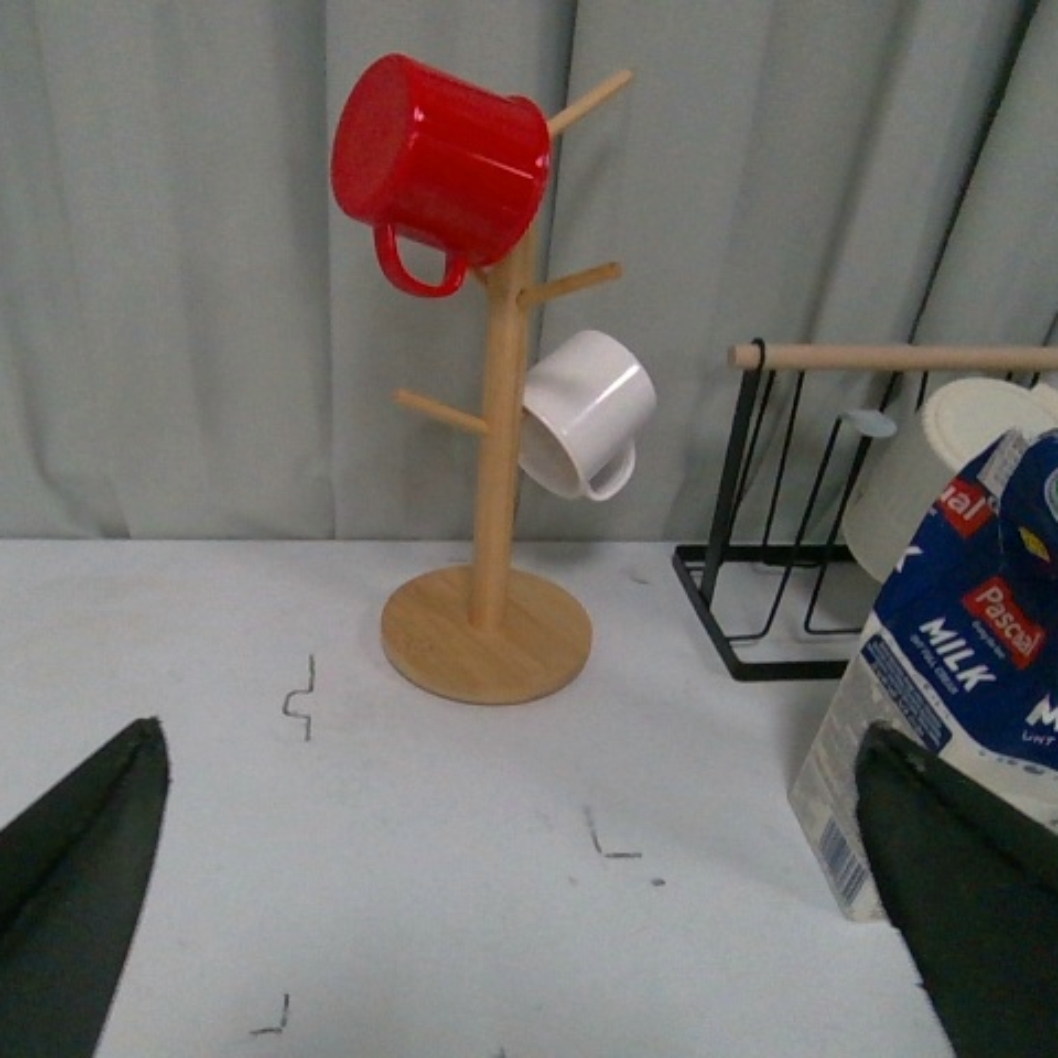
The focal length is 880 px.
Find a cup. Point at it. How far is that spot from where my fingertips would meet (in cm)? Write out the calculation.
Where the fingertips would meet: pixel (491, 728), depth ≈ 10.2 cm
Cup: pixel (587, 395), depth ≈ 45.9 cm
Ahead = object depth - fingertip depth = 45.9 - 10.2 = 35.7 cm
Right of the fingertips ≈ 8.1 cm
Down from the fingertips ≈ -9.8 cm
Total distance = √(ahead² + right² + down²) = √(35.7² + 8.1² + (-9.8)²) = 37.9 cm
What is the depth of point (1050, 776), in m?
0.297
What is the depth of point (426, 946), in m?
0.359
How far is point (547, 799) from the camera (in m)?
0.429
